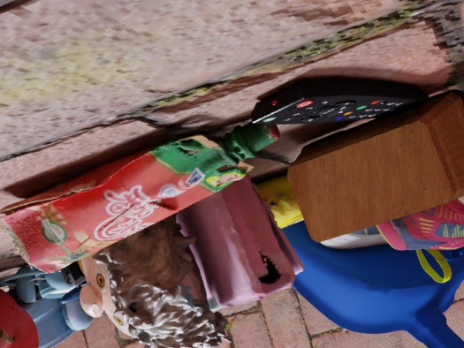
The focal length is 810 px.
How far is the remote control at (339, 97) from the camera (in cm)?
41.4
